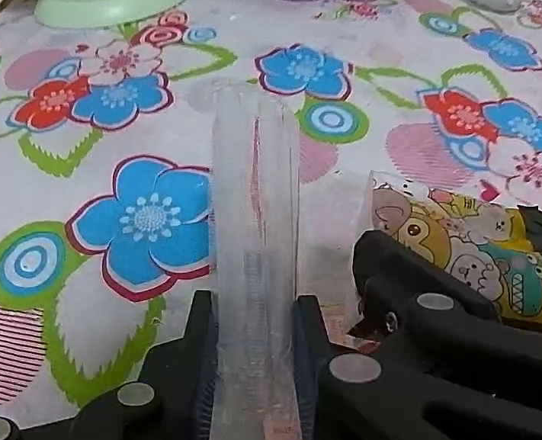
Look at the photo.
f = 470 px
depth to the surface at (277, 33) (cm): 39
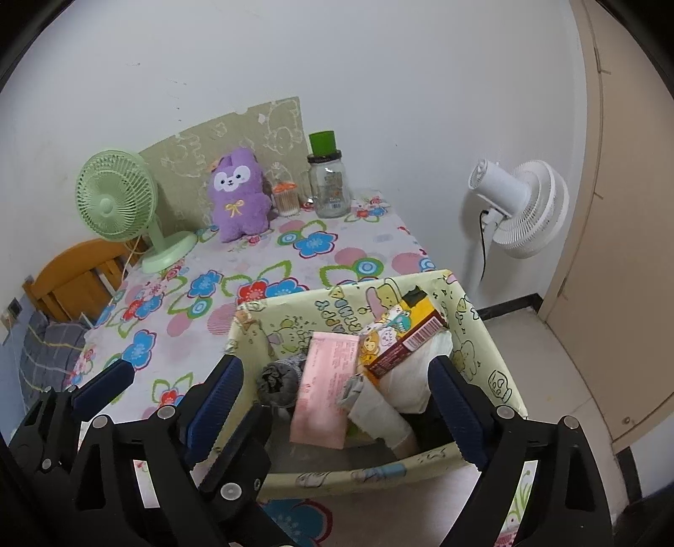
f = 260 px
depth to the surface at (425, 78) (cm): 47
